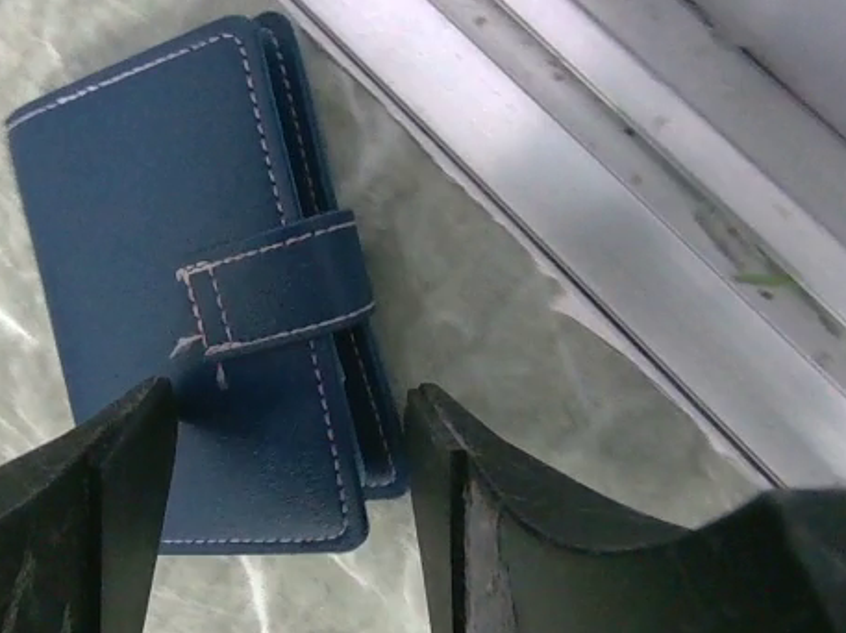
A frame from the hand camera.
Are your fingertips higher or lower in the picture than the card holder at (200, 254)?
In the picture, the fingertips appear lower than the card holder at (200, 254).
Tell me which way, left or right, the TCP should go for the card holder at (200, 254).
Left.
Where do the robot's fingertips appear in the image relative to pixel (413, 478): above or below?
The robot's fingertips appear above pixel (413, 478) in the image.
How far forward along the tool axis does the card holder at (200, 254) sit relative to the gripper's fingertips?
Around 0.016 metres forward.
